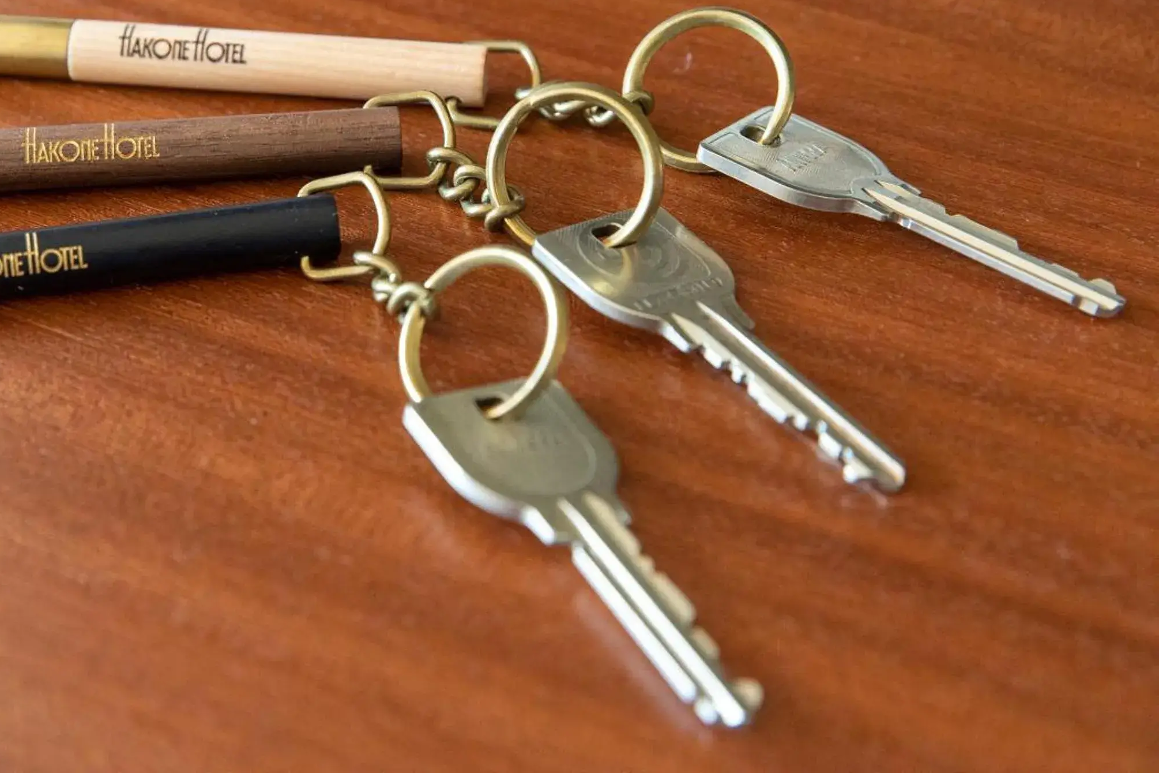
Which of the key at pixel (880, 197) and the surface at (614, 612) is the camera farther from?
The farther one is the key at pixel (880, 197).
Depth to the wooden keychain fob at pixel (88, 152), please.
The wooden keychain fob at pixel (88, 152) sits about 28 centimetres away.
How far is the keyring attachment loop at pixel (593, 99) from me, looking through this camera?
The depth is 27 centimetres.
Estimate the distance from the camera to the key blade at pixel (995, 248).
It's 27 centimetres away.
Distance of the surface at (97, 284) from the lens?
The surface at (97, 284) sits about 26 centimetres away.
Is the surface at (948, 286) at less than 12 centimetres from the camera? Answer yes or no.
no
